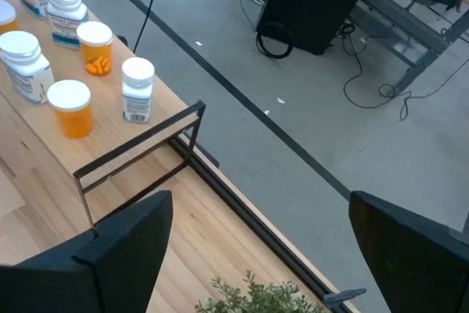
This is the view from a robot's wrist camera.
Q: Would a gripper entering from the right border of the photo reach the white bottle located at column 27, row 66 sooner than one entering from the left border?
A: no
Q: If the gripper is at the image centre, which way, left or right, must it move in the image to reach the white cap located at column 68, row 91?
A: left
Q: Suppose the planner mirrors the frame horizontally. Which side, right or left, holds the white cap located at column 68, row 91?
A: right
